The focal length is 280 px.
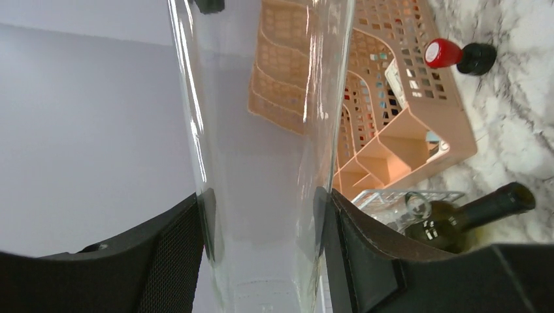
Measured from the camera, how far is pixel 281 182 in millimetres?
103

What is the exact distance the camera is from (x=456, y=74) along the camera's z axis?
0.407m

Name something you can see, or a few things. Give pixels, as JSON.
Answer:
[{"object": "glass", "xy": [261, 117]}]

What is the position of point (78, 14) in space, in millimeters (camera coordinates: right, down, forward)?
(-474, -342, 659)

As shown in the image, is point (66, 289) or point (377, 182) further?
point (377, 182)

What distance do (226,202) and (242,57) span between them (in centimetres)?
5.3

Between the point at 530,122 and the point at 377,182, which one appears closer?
the point at 530,122

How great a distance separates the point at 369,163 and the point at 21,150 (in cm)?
70.8

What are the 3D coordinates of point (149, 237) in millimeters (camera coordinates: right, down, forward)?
(-39, 23, 83)

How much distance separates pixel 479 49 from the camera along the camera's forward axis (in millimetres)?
348

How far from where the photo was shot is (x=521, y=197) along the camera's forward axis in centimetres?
26.5

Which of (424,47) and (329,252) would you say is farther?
(424,47)

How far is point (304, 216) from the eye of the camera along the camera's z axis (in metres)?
0.113

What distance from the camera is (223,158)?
0.097 metres

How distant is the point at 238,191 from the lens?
103mm

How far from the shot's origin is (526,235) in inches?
11.83

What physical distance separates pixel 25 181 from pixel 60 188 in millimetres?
64

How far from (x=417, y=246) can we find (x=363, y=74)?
0.464m
